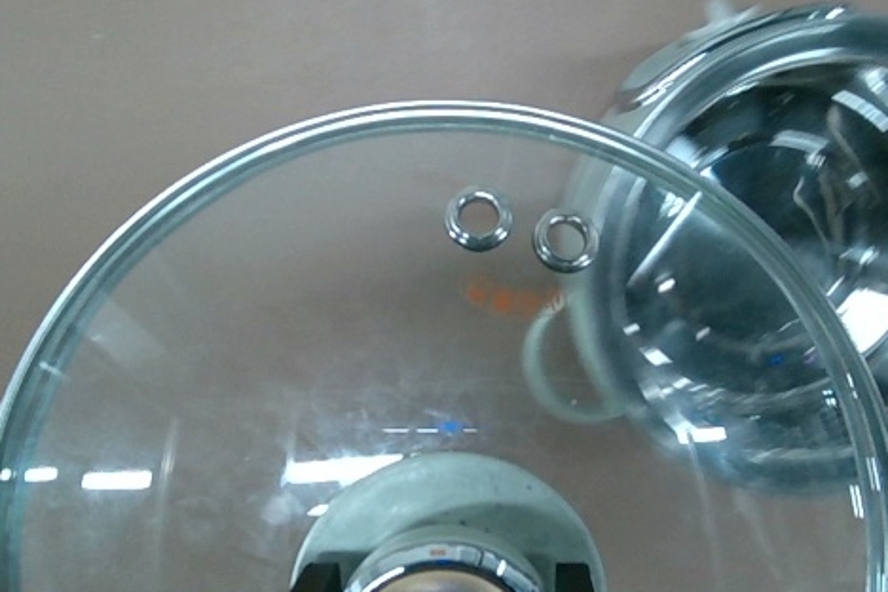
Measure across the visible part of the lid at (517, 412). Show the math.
True size ≈ 23.6 cm
Opposite edges: (4, 400), (884, 421)
Size in the image = √((884 - 4)² + (421 - 400)²) = 880 px
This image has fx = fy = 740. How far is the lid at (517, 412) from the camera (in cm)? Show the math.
Depth = focal length · true size / size in the image = 740 · 23.6 / 880 = 19.8 cm
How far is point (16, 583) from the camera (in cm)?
19.3
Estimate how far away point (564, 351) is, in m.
0.219
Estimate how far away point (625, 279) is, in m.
0.222
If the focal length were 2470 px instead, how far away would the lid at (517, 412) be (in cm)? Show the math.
Depth = focal length · true size / size in the image = 2470 · 23.6 / 880 = 66.2 cm
